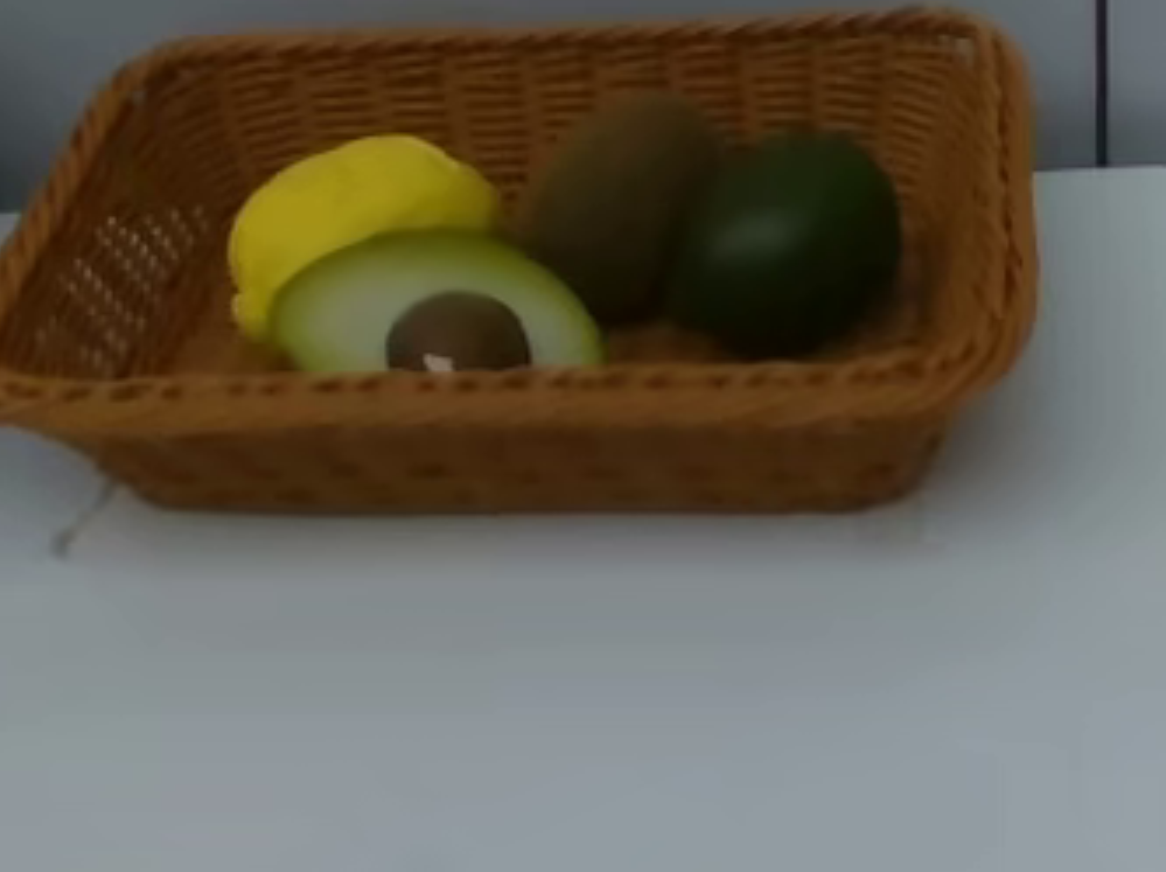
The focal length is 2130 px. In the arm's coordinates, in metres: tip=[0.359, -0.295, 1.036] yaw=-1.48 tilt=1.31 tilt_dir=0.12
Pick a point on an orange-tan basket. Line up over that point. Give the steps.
Orange-tan basket: pixel (509, 421)
Going straight down, the gripper lands: below the picture
Offset right in the picture ≈ -0.071 m
Offset up in the picture ≈ 0.319 m
Picture right, in the arm's axes = (cos(yaw), sin(yaw)) = (cos(-1.48), sin(-1.48)) = (0.091, -0.996)
Picture up, in the arm's axes = (-sin(yaw), cos(yaw)) = (0.996, 0.091)
Move = offset right × picture right + offset up × picture up = -0.071 × (0.091, -0.996) + 0.319 × (0.996, 0.091) = (0.311, 0.100) m
New position = tip + move = (0.359, -0.295) + (0.311, 0.100) = (0.670, -0.195) m
Distance to move = √(0.311² + 0.100²) = 0.327 m
Already lined up (within 0.02 m)? 0.327 ≥ 0.02, so no
